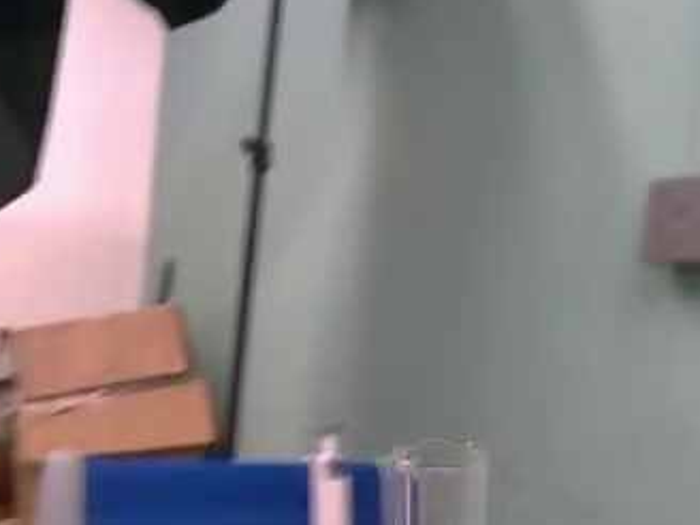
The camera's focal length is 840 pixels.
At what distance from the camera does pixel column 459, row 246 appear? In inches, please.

47.7 in

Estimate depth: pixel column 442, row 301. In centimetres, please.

123.1 cm

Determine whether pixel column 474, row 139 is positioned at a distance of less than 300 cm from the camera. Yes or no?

yes

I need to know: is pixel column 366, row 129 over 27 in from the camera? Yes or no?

yes

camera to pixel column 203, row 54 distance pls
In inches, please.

94.0 in

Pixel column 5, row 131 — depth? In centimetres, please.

121.7 cm

